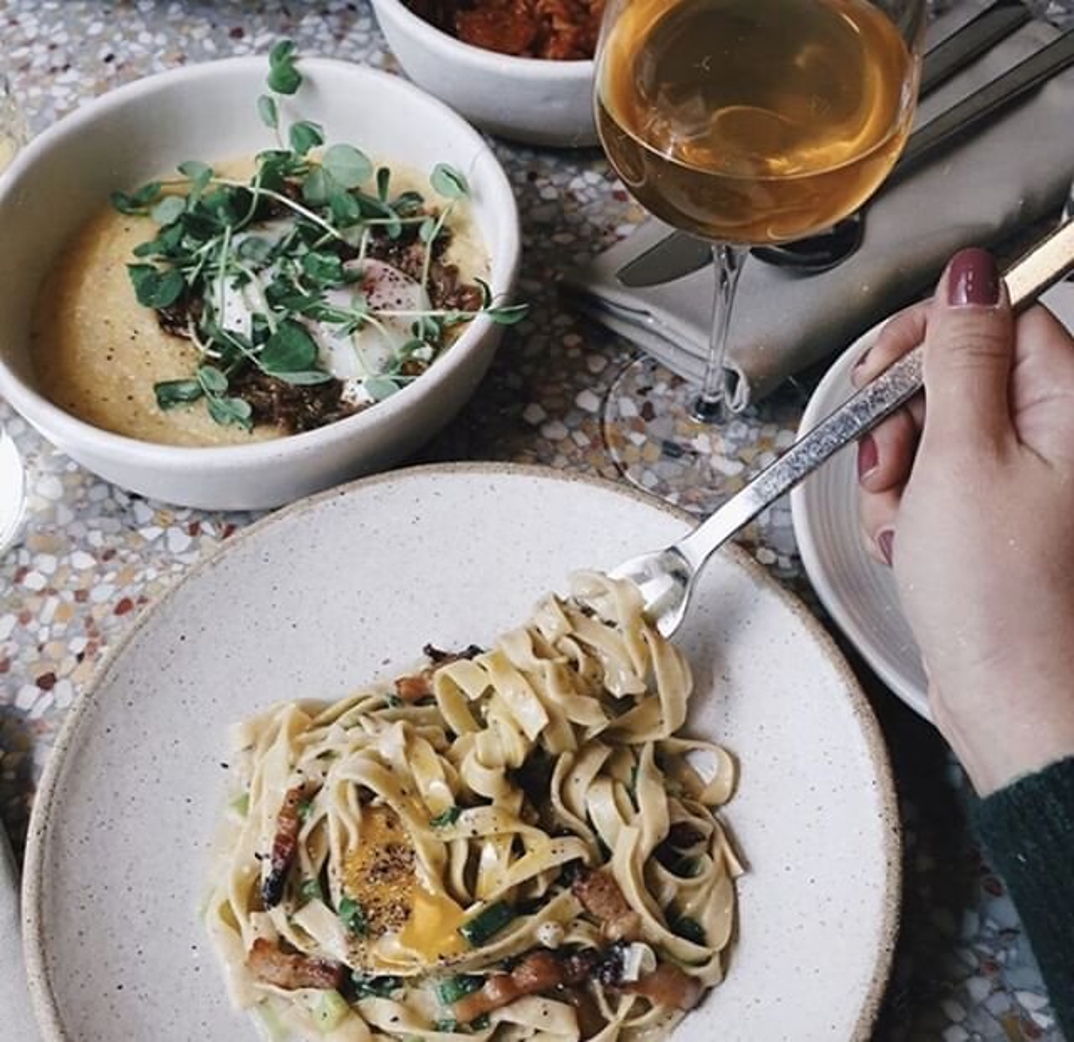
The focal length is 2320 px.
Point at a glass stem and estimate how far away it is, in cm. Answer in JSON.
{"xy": [719, 333], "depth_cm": 77.0}
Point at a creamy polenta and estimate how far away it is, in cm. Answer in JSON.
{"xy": [133, 341], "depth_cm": 80.2}
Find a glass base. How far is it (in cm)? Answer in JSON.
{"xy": [680, 440], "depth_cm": 80.5}
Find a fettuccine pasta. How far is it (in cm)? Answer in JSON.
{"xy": [484, 846], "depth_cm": 68.1}
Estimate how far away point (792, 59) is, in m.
0.70
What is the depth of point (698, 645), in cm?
71.4
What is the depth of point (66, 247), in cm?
82.9
